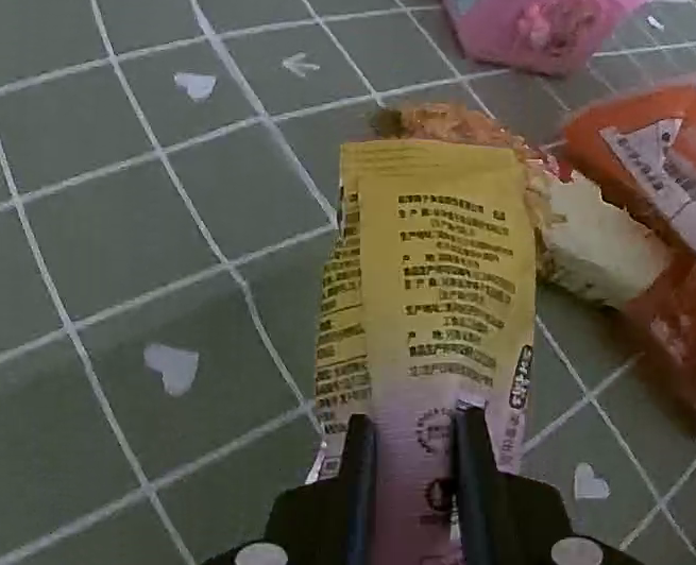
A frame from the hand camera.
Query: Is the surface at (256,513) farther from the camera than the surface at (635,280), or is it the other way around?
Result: surface at (635,280)
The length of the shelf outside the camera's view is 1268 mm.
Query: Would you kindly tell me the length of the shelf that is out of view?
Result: The shelf is 1268 mm long.
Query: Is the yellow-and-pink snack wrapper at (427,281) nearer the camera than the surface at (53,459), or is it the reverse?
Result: yellow-and-pink snack wrapper at (427,281)
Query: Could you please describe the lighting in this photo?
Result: Rather dim
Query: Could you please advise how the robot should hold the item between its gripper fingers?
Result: Gently, without crushing it
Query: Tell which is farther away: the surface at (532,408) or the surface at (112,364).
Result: surface at (532,408)
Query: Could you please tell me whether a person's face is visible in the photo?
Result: No, there isn't a person's face in view.
